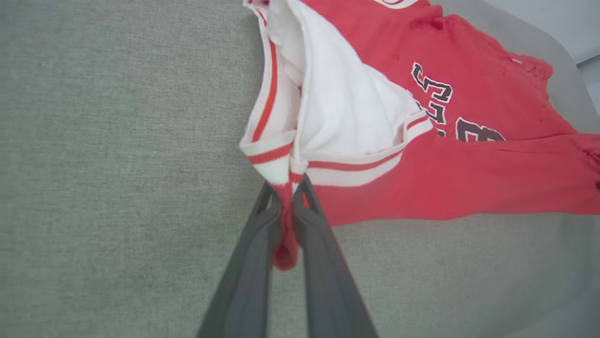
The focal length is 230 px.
Q1. Estimate depth: the spot at (146, 41).
a. 2 inches
b. 3 inches
c. 14 inches
d. 7 inches
A1. d

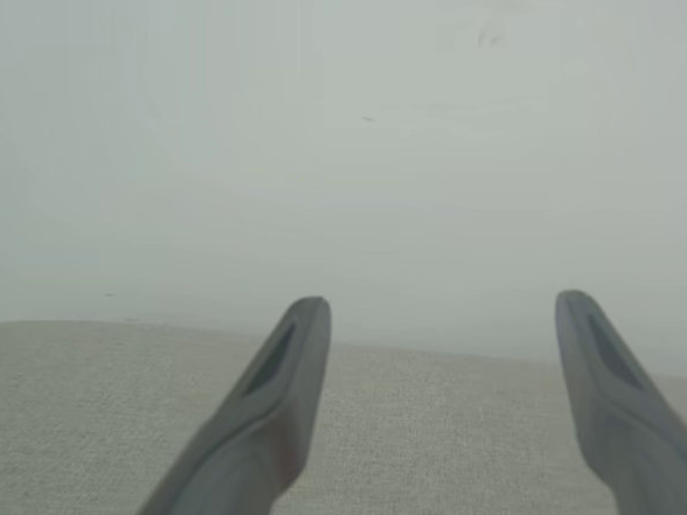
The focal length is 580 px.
Q2. Estimate depth: the spot at (344, 280).
a. 13 inches
b. 6 inches
c. 26 inches
d. 3 inches
A2. c

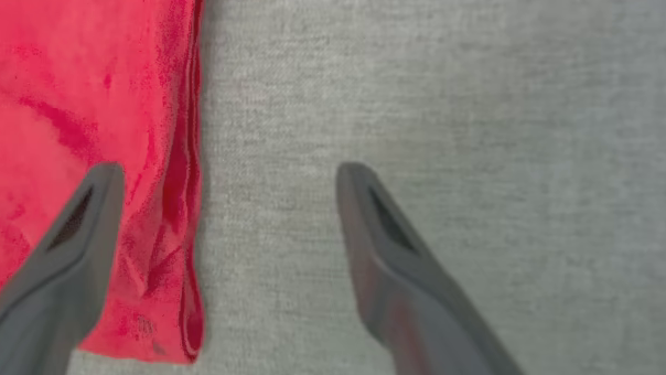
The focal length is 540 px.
Q3. Estimate depth: the spot at (217, 290).
a. 4 inches
b. 7 inches
A3. b

